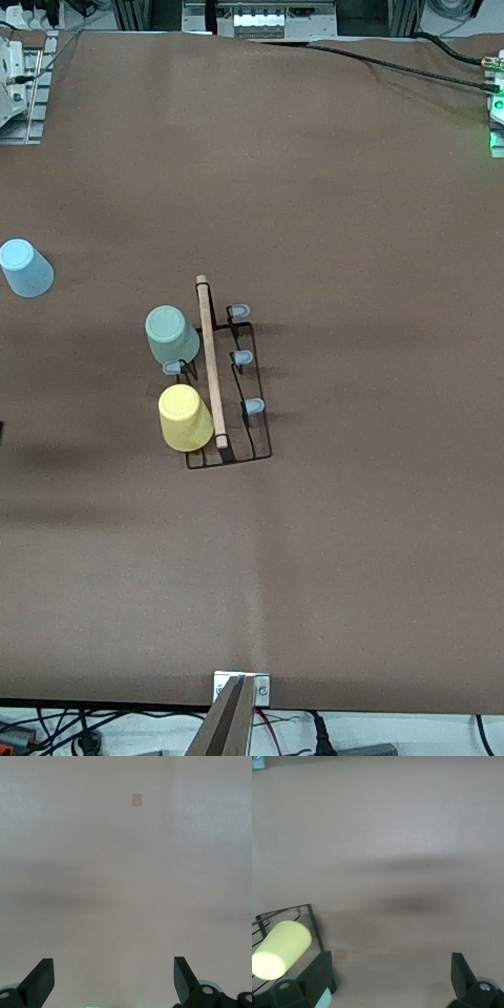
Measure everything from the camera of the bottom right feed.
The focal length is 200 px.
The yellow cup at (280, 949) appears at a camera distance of 33.1 cm.
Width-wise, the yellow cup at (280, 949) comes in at 6.7 cm.
